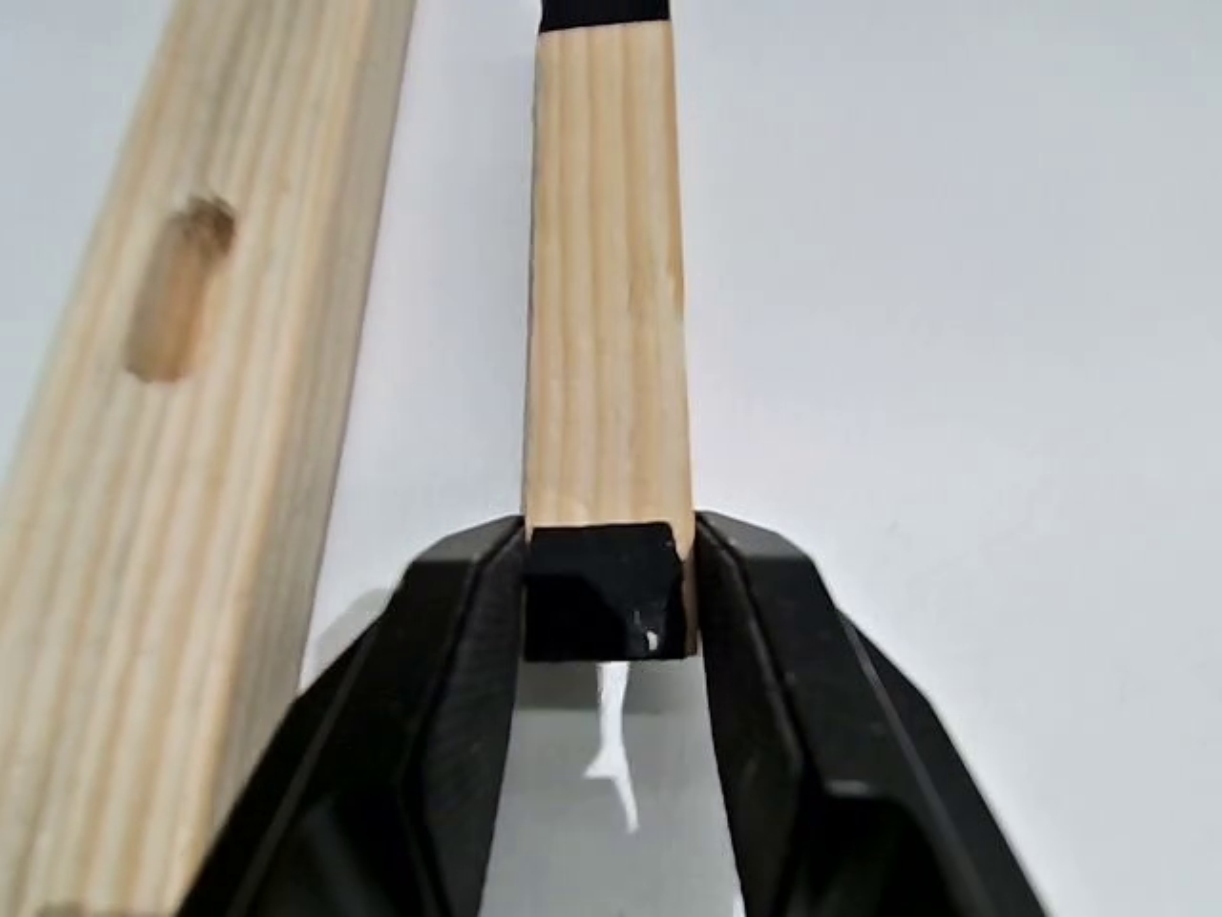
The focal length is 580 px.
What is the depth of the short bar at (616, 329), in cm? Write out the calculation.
True span ≈ 2.8 cm
Edges: (529, 331), (682, 329)
Span in the image = √((682 - 529)² + (331 - 329)²) = 153 px
Distance = focal length × true span / span in the image = 580 × 2.8 / 153 = 10.6 cm
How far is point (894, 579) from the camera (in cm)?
10.1
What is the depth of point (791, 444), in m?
0.109
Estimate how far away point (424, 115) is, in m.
0.128
